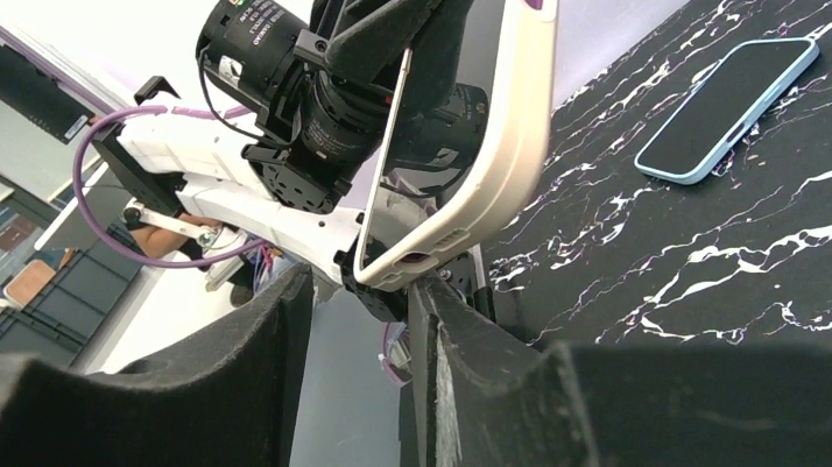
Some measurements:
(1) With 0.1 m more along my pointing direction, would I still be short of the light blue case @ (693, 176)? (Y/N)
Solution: Y.
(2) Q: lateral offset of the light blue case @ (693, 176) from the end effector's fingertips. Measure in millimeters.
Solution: 261 to the right
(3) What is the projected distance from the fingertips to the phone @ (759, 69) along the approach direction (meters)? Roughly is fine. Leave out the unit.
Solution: 0.28
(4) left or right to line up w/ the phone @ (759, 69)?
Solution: right
